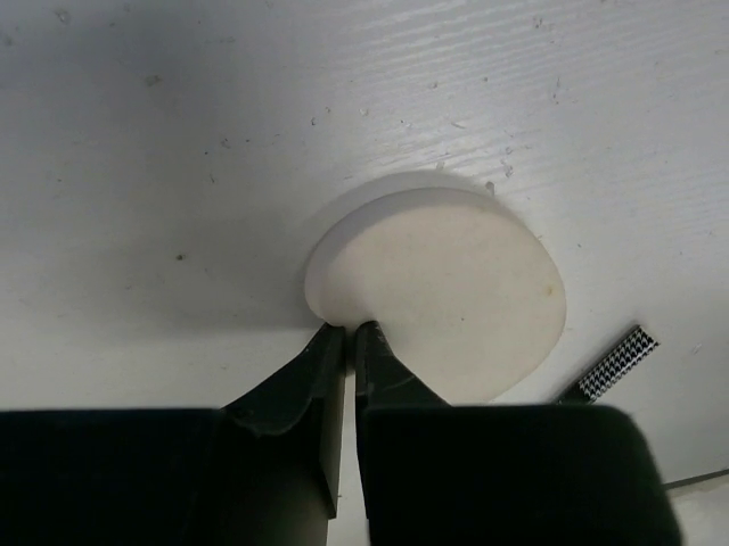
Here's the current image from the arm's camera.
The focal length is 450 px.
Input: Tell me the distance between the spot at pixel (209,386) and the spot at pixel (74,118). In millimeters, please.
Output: Around 96mm.
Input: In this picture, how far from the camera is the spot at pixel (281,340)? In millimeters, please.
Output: Around 154mm.
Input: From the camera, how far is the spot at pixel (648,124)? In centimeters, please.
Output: Around 12.5cm.
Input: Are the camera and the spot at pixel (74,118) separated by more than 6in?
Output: No.
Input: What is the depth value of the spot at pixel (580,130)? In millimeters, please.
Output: Around 124mm.
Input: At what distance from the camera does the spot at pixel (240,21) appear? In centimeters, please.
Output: Around 9.9cm.
